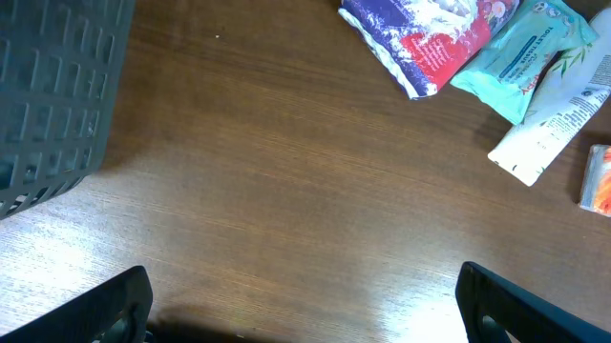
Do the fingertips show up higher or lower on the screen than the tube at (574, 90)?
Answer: Lower
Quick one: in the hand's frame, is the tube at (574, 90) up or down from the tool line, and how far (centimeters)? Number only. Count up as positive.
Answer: +0.8
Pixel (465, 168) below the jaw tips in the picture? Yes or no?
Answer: No
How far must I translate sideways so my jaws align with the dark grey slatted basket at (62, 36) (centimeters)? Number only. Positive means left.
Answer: +18.0
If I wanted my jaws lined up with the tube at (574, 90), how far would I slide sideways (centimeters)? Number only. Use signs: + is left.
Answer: -27.7
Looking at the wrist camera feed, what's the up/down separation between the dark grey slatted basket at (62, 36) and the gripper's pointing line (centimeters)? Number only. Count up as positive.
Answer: +6.3
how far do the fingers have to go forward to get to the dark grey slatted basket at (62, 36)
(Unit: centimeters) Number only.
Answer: 17.7
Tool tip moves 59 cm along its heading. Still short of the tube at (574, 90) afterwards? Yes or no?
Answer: No
